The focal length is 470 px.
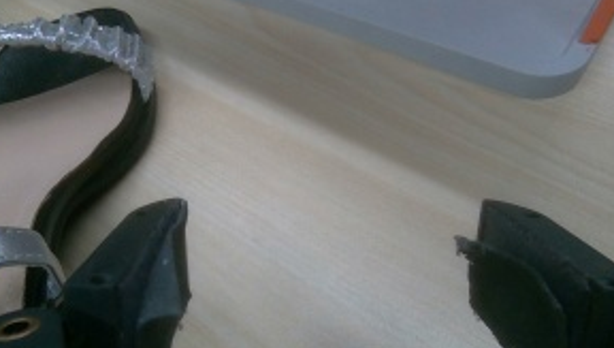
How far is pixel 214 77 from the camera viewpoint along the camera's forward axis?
0.224 metres

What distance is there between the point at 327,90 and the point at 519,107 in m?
0.081

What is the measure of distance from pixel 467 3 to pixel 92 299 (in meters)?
0.225

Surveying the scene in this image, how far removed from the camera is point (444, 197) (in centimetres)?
17.5

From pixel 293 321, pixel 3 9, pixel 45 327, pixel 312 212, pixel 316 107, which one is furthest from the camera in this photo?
pixel 3 9

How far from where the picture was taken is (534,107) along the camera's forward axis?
19.8 centimetres

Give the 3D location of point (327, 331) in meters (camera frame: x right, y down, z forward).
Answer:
(0.006, 0.051, 0.147)

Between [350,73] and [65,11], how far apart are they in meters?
0.179

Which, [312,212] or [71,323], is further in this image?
[312,212]

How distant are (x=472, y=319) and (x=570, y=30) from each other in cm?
14.7

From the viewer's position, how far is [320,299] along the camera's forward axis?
0.504 feet

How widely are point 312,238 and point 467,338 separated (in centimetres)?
6.1

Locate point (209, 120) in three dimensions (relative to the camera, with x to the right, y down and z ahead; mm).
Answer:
(-44, -24, 207)

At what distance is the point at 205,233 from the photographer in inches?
6.77

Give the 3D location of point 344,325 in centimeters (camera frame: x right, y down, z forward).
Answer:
(1.2, 4.9, 14.8)

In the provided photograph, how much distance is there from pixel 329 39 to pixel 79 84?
121 mm

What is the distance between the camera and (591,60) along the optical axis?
21.3cm

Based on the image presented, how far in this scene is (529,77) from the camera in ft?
0.658

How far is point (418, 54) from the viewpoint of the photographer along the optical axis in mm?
220

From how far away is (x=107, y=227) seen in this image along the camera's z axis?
0.579 feet

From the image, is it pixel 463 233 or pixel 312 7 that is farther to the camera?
pixel 312 7

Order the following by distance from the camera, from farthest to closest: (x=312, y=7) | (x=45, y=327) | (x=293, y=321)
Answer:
(x=312, y=7)
(x=293, y=321)
(x=45, y=327)
